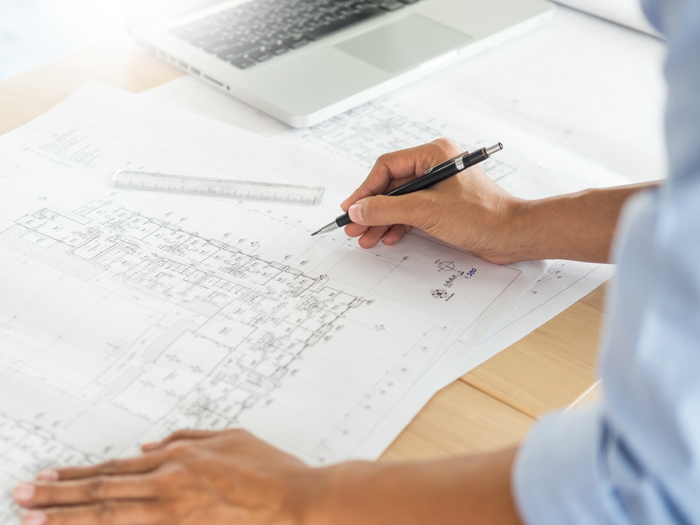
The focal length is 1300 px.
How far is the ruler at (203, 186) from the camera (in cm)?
96.9
